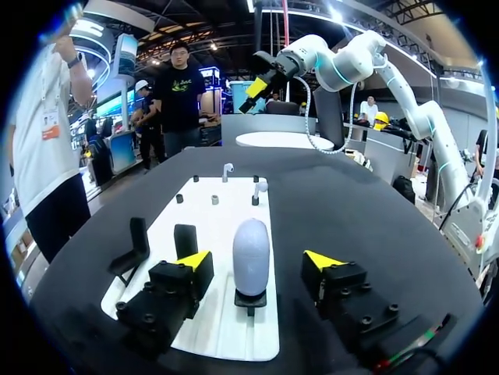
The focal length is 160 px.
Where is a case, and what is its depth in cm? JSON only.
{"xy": [251, 251], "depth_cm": 9.2}
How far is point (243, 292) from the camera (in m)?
0.088
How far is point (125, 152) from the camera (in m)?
2.300
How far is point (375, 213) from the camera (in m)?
0.218
